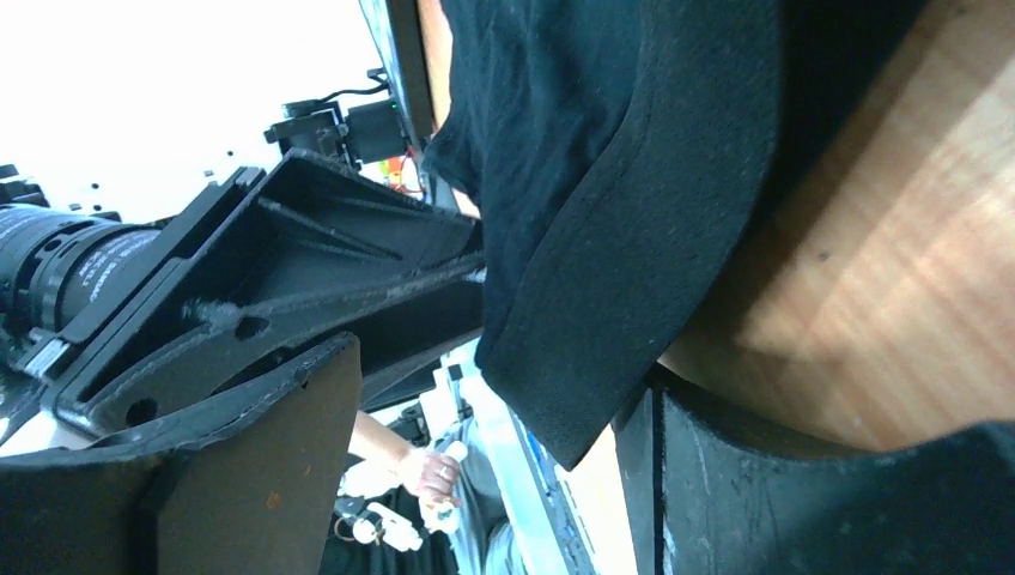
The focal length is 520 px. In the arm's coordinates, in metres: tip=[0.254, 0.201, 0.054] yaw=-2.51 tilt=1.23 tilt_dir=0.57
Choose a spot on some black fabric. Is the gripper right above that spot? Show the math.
Black fabric: at (603, 144)
Where the gripper would land: (620, 305)
Offset right in the picture ≈ 0.007 m (measured parallel to the ground, though from here the point appears left of the landing spot)
Offset up in the picture ≈ 0.065 m
Picture right, in the arm's axes = (cos(yaw), sin(yaw)) = (cos(-2.51), sin(-2.51)) = (-0.807, -0.590)
Picture up, in the arm's axes = (-sin(yaw), cos(yaw)) = (0.590, -0.807)
Move = offset right × picture right + offset up × picture up = 0.007 × (-0.807, -0.590) + 0.065 × (0.590, -0.807) = (0.033, -0.057) m
Goal = tip + move = (0.254, 0.201) + (0.033, -0.057) = (0.287, 0.144) m
Distance to move = √(0.033² + (-0.057)²) = 0.066 m
Lined up (within 0.02 m)? 0.066 ≥ 0.02, so no
